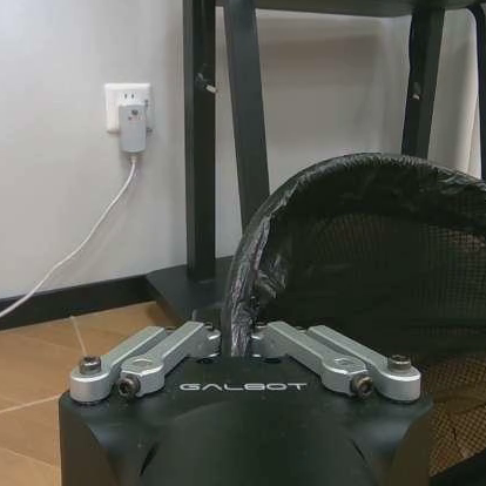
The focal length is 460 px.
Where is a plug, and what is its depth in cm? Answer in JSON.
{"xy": [130, 113], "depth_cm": 80.4}
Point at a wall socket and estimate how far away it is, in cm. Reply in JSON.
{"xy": [117, 93], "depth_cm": 81.1}
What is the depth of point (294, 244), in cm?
24.5
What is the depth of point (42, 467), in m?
0.546
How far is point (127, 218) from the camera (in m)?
0.885
